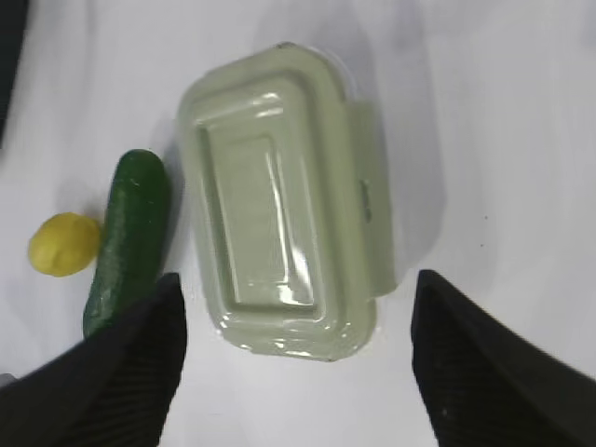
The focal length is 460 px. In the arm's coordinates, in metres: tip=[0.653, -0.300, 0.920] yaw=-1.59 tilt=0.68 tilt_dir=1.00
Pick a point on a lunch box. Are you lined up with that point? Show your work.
Lunch box: at (284, 199)
Spot straight below the gripper: (440, 234)
Offset right in the image ≈ -0.058 m
Offset up in the image ≈ 0.019 m
Image right, in the arm's axes = (cos(yaw), sin(yaw)) = (cos(-1.59), sin(-1.59)) = (-0.019, -1.000)
Image up, in the arm's axes = (-sin(yaw), cos(yaw)) = (1.000, -0.019)
Move = offset right × image right + offset up × image up = -0.058 × (-0.019, -1.000) + 0.019 × (1.000, -0.019) = (0.020, 0.058) m
Goal = tip + move = (0.653, -0.300) + (0.020, 0.058) = (0.673, -0.242) m
Distance to move = √(0.020² + 0.058²) = 0.061 m
Lined up (within 0.02 m)? 0.061 ≥ 0.02, so no
